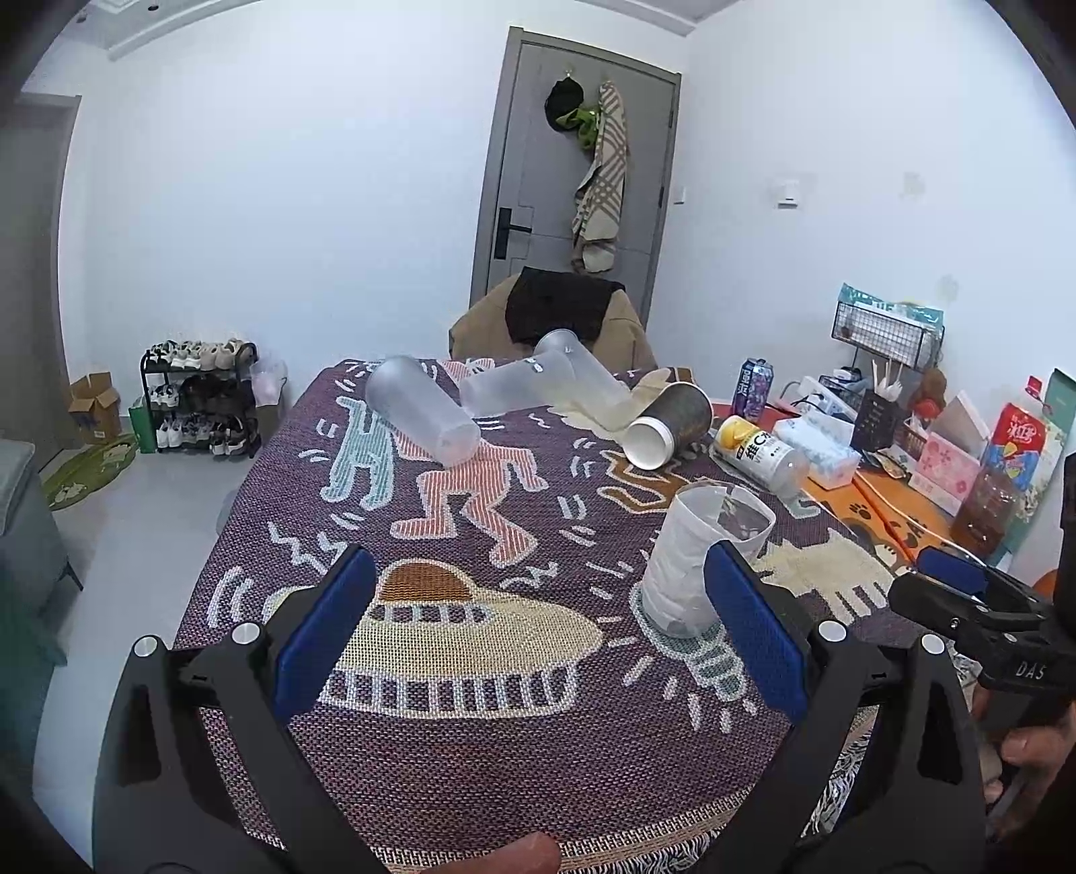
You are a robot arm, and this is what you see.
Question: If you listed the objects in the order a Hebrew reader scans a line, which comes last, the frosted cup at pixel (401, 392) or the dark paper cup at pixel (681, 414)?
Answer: The frosted cup.

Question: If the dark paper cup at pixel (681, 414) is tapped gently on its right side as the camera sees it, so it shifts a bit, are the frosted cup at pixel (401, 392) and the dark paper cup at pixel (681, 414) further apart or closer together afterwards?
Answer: Closer together.

